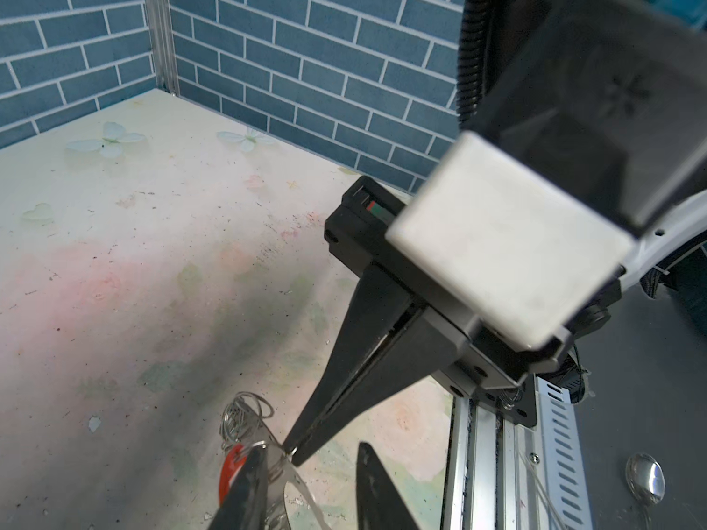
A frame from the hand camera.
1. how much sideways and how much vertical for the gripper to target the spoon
right: 341mm, down: 233mm
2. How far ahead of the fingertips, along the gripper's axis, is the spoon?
131mm
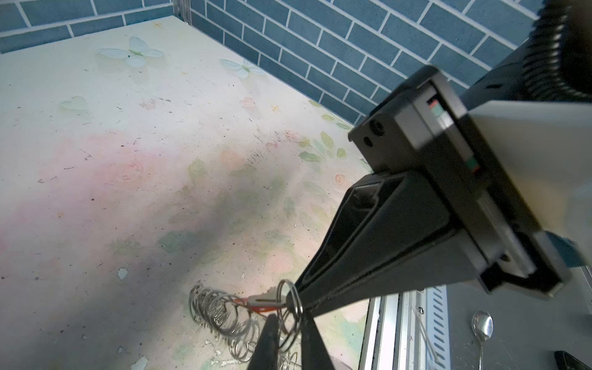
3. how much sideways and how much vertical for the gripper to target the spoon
right: 318mm, down: 236mm
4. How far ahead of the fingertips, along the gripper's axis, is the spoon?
155mm
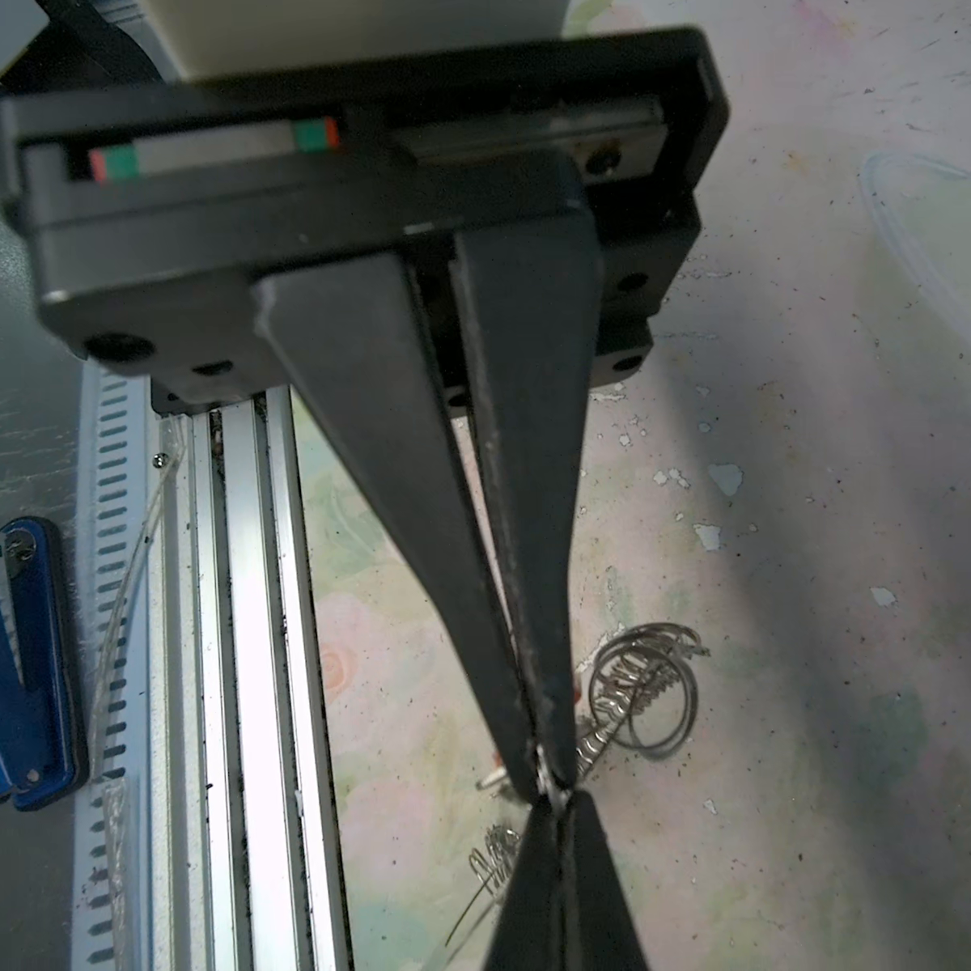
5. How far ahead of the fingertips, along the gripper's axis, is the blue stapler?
149mm
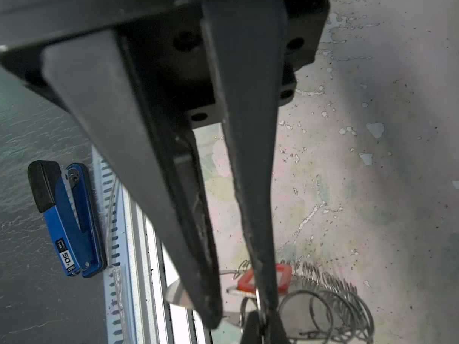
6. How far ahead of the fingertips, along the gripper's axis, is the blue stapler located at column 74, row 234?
199mm
